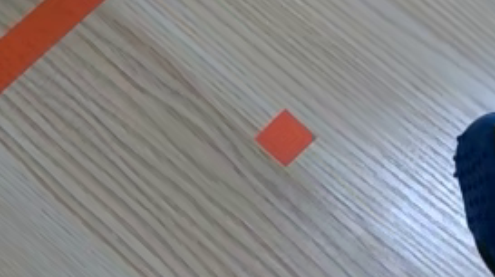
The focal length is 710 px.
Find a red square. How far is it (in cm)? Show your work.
Pixel: (285, 136)
Opposite edges: (268, 122), (300, 154)
Size in pixels = √((300 − 268)² + (154 − 122)²) = 45 px
Real size ≈ 2.0 cm
Distance from the camera = focal length × real size / size in pixels = 710 × 2.0 / 45 = 31.6 cm
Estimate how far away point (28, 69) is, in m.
0.315
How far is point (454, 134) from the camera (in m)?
0.323
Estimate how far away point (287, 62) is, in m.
0.327
